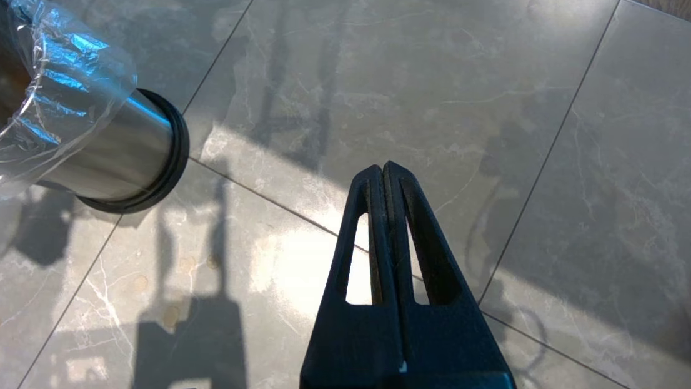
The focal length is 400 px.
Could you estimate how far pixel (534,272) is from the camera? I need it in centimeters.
Pixel (534,272) sits about 60.3 centimeters away.

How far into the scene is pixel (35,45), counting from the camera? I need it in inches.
Depth: 16.7 inches.

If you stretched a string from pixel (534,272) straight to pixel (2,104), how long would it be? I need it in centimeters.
Straight line: 78.6 centimeters.

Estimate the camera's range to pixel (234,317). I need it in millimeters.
The depth is 638 millimeters.

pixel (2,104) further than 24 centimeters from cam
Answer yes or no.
Yes.

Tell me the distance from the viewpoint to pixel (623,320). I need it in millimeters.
Roughly 581 millimeters.

